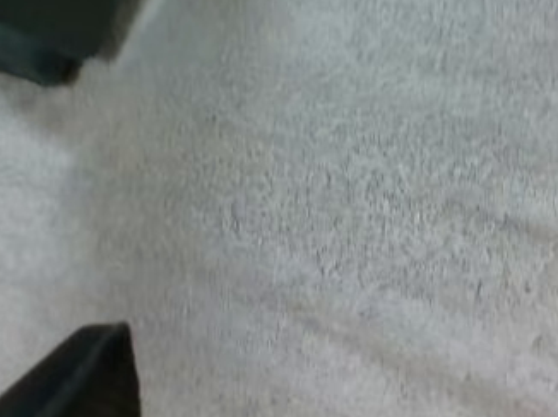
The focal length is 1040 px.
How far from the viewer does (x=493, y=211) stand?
42.0 centimetres

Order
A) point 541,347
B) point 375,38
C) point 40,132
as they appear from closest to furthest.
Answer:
point 541,347 → point 375,38 → point 40,132

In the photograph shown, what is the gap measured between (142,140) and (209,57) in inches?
2.15

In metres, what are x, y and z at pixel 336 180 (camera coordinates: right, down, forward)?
(0.026, -0.013, 0.465)

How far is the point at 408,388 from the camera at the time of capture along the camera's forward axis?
420 millimetres

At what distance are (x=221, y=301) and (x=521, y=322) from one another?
0.472 feet

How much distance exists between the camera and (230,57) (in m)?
0.518

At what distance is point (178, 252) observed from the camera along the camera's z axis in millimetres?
502

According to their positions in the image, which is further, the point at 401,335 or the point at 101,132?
the point at 101,132

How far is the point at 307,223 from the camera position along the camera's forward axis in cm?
46.7

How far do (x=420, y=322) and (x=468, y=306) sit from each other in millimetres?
21

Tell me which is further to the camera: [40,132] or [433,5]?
[40,132]

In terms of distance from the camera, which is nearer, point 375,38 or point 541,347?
point 541,347

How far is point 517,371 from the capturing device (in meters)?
0.397

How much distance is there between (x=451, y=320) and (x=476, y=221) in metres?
0.042

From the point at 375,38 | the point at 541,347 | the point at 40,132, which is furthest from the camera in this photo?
the point at 40,132

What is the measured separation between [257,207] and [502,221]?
0.121 metres

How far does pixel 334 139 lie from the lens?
47.1 centimetres

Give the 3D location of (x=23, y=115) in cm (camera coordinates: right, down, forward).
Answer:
(-14.1, -5.2, 58.7)

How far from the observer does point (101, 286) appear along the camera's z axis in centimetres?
52.3

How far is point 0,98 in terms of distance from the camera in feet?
1.973

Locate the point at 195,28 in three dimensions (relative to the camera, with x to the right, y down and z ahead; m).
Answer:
(-0.043, -0.093, 0.536)

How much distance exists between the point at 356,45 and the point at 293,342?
139mm
